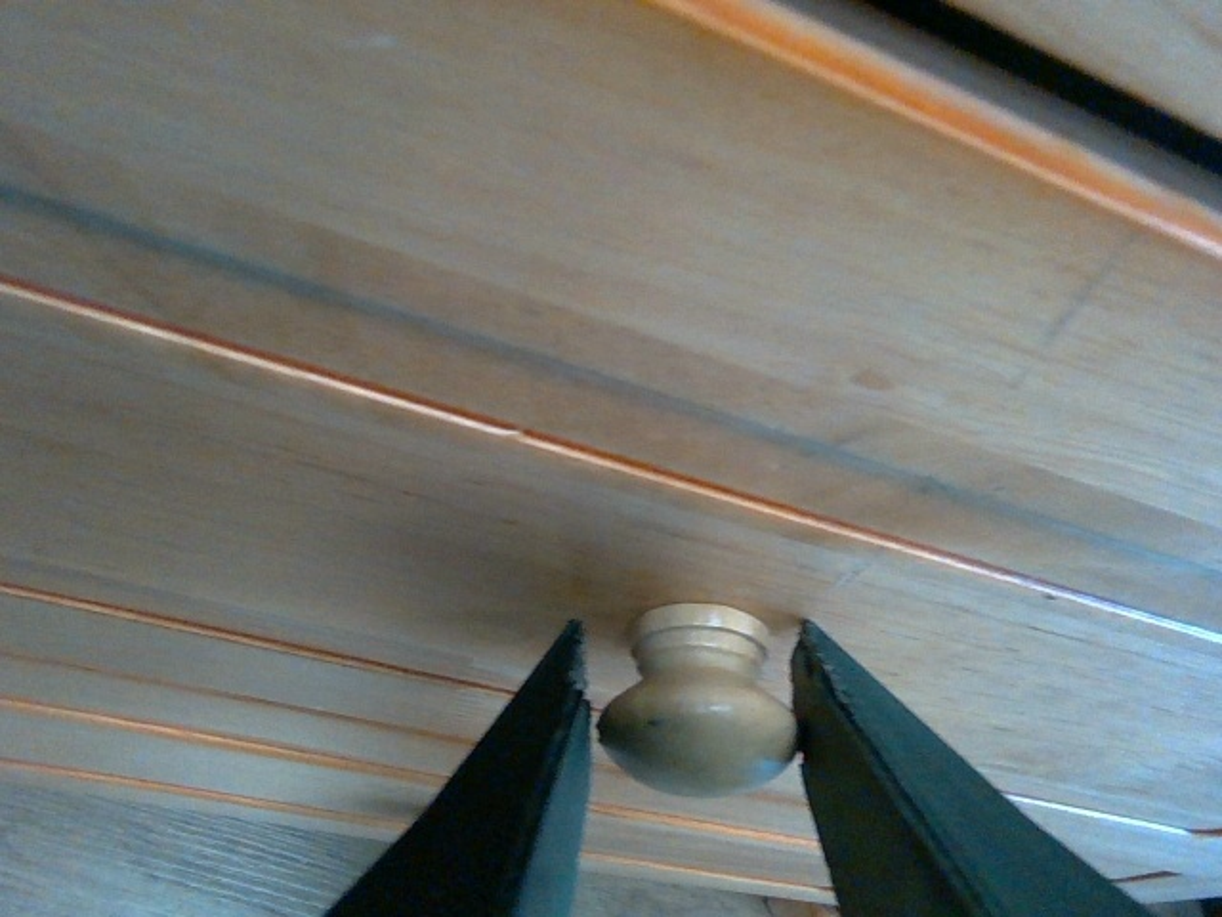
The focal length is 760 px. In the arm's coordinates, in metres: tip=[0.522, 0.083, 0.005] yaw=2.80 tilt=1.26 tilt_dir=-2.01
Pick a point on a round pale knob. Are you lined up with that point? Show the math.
Round pale knob: at (701, 723)
Where the gripper would land if it went straight down: (671, 638)
Error right in the image ≈ -0.001 m
Error up in the image ≈ -0.015 m
Image right, in the arm's axes = (cos(yaw), sin(yaw)) = (cos(2.80), sin(2.80)) = (-0.942, 0.335)
Image up, in the arm's axes = (-sin(yaw), cos(yaw)) = (-0.335, -0.942)
Move = error right × image right + error up × image up = -0.001 × (-0.942, 0.335) + (-0.015) × (-0.335, -0.942) = (0.006, 0.014) m
New position = tip + move = (0.522, 0.083) + (0.006, 0.014) = (0.528, 0.097) m
Distance to move = √(0.006² + 0.014²) = 0.015 m
Lined up (within 0.02 m)? 0.015 < 0.02, so yes
